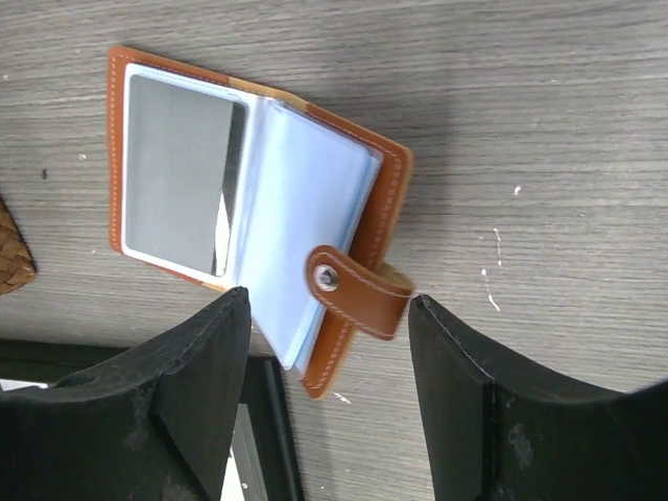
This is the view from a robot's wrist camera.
Operator: Do you think the spot at (x=16, y=43) or the spot at (x=385, y=90) is closer to the camera? Answer in a sentence.
Robot: Depth-wise, of the spot at (x=16, y=43) and the spot at (x=385, y=90), the nearer is the spot at (x=385, y=90).
Operator: What distance is the spot at (x=471, y=31) from the camera at, in centimetres? Answer in a sentence.
Robot: Looking through the camera, the spot at (x=471, y=31) is about 16cm away.
Operator: Identify whichever of the spot at (x=222, y=243) and the spot at (x=495, y=183) lies farther from the camera. Answer in a sentence.
Robot: Of the spot at (x=222, y=243) and the spot at (x=495, y=183), the one farther from the camera is the spot at (x=222, y=243).
Operator: depth of the spot at (x=571, y=77)
In centimetres, please. Tell me briefly.
Robot: The spot at (x=571, y=77) is at a depth of 16cm.
Operator: The spot at (x=122, y=63) is how far from the camera, in centimetres? Answer in a sentence.
Robot: The camera sees the spot at (x=122, y=63) at a depth of 20cm.
Operator: Tell me the distance between the spot at (x=16, y=43) and the spot at (x=222, y=243). In centimetres, please. Answer in a sentence.
Robot: The distance separating the spot at (x=16, y=43) and the spot at (x=222, y=243) is roughly 14cm.
